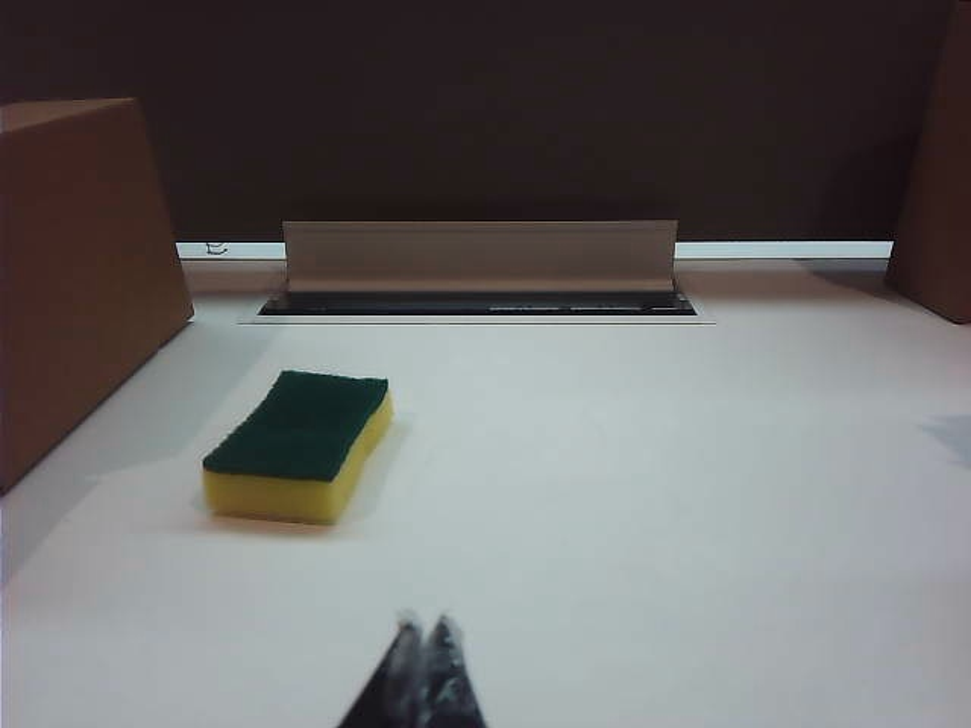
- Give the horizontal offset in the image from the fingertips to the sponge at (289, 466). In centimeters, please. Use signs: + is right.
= -9.9
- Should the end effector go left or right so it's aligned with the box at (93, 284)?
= left
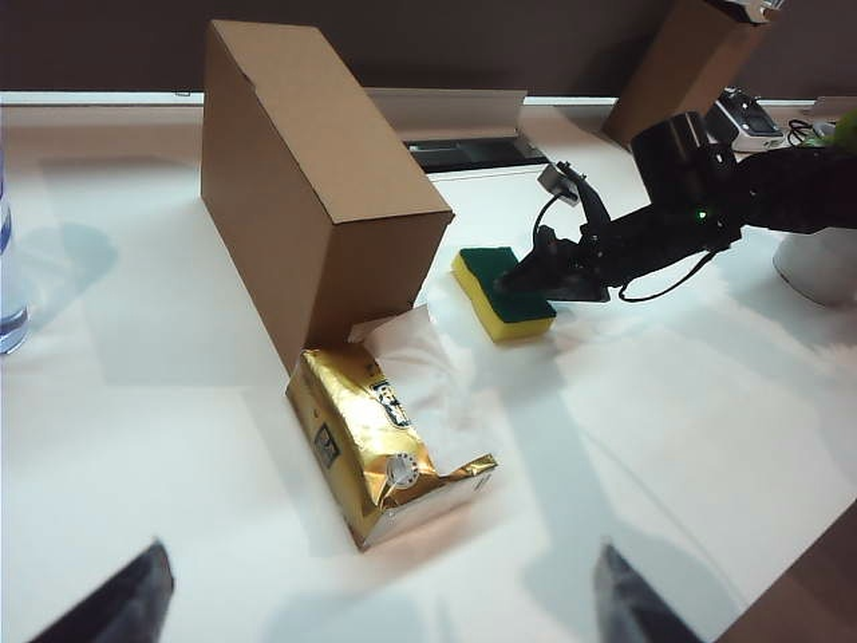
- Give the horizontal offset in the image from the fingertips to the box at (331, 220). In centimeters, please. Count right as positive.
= -5.9
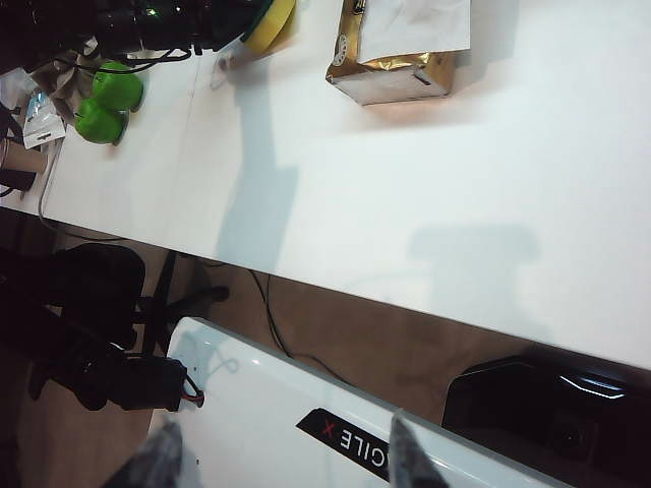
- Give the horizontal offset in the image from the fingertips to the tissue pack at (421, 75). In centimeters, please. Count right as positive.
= 7.1
